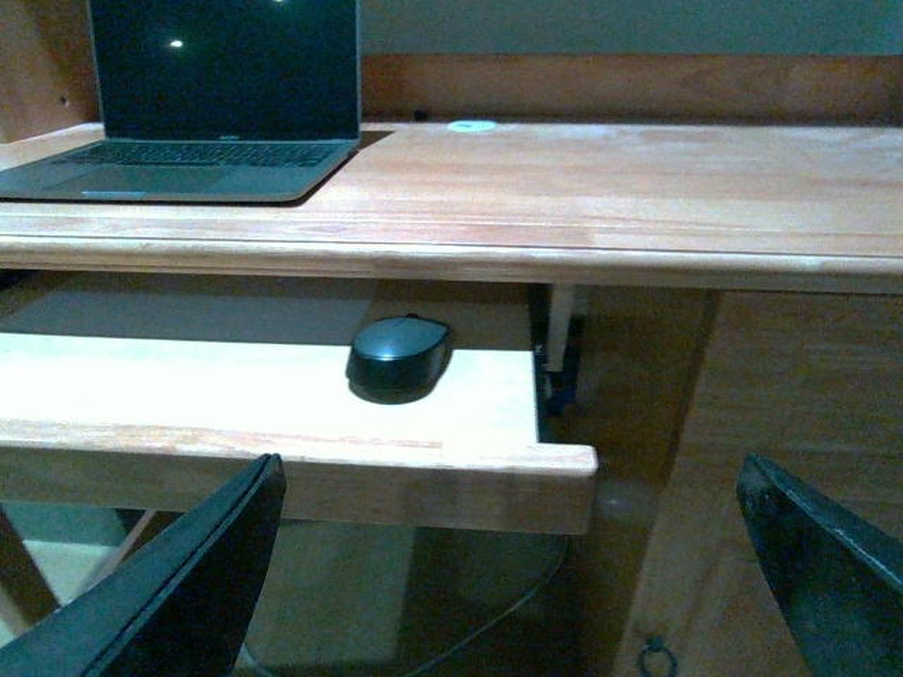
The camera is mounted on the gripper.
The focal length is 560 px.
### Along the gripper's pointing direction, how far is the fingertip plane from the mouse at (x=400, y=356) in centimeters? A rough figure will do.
22 cm

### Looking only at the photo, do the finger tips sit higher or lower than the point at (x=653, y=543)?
higher

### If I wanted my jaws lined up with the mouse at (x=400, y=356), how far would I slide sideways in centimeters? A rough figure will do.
4 cm left

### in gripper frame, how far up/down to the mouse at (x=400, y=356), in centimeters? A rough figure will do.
11 cm down

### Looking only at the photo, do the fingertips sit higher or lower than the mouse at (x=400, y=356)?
lower

